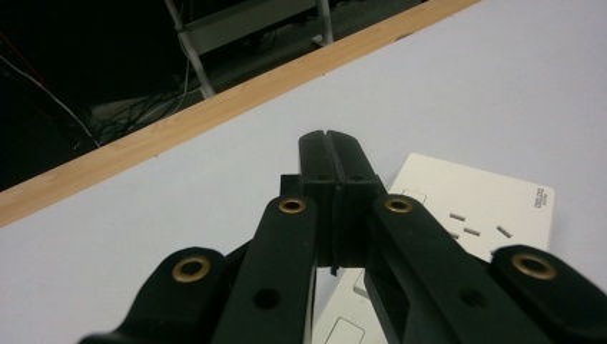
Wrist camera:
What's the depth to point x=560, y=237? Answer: Close to 18.3 centimeters.
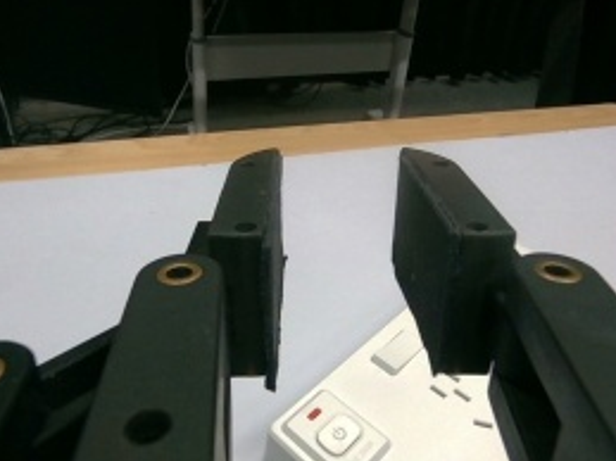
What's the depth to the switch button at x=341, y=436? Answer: Close to 21.9 centimeters.
